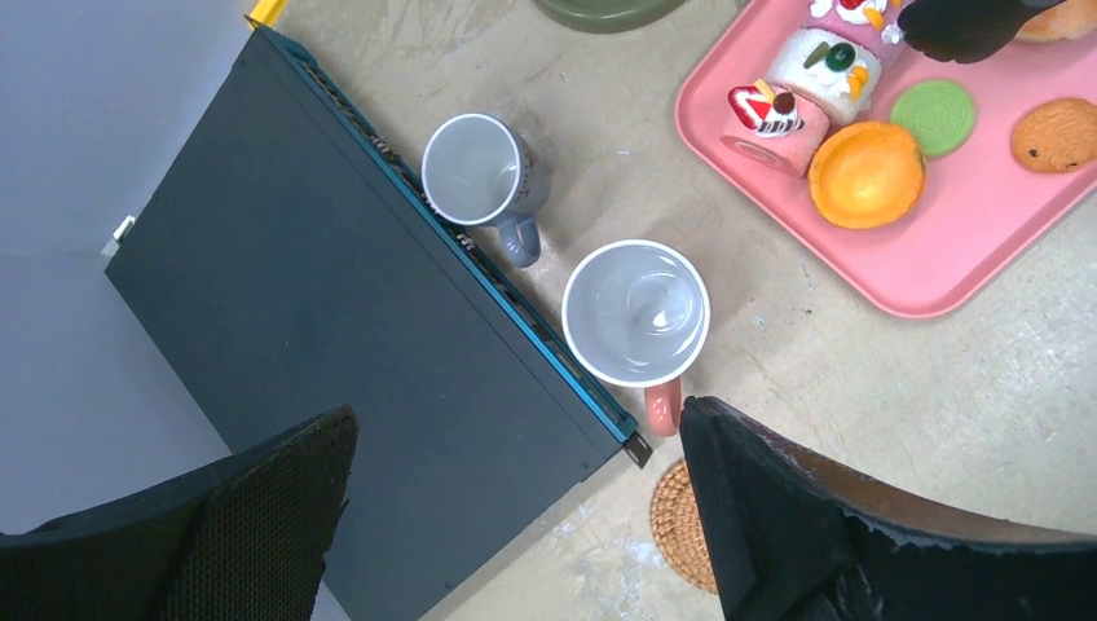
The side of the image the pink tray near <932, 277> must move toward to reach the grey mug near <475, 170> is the left.
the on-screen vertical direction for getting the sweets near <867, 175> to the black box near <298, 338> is down
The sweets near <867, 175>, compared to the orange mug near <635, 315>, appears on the right side in the image.
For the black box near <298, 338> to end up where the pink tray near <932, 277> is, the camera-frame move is 44.6 centimetres right, 4.2 centimetres up and 11.6 centimetres back.
